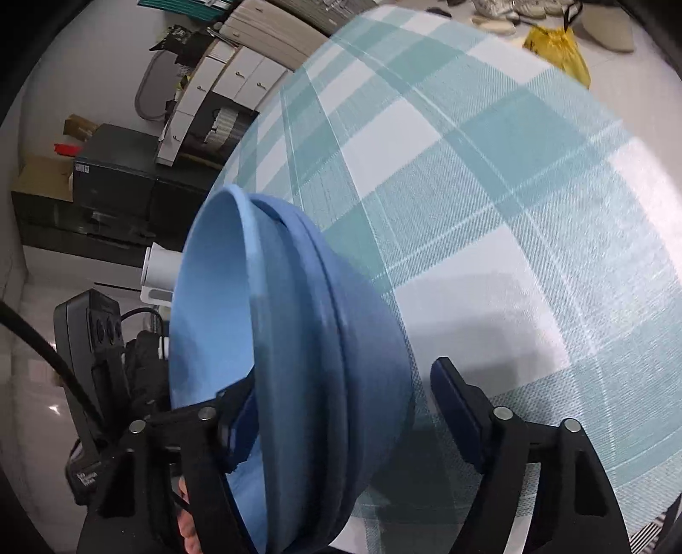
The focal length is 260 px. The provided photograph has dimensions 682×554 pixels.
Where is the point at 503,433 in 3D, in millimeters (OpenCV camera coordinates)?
(45, 42, 61)

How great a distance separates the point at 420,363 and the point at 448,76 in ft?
0.709

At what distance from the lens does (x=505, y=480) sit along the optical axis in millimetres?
44

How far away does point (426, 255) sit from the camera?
0.148 meters

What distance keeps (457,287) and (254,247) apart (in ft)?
0.341

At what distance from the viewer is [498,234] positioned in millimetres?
119

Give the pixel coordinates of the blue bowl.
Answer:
(307, 341)

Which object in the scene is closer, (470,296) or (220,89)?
(470,296)

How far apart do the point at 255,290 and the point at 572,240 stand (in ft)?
0.440

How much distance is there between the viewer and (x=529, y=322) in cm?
10.3

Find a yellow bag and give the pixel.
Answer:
(559, 47)

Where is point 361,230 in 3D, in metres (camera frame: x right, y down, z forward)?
(0.007, -0.045, 0.186)

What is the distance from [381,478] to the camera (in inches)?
5.52

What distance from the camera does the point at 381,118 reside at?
0.189m

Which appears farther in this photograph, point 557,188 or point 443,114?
point 443,114

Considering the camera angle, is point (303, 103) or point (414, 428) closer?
point (414, 428)

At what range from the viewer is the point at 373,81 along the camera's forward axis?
0.206m

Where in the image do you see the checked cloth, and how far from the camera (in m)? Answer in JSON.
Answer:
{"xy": [490, 192], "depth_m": 0.123}

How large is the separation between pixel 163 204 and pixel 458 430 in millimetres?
2329

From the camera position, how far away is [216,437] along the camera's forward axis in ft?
0.217
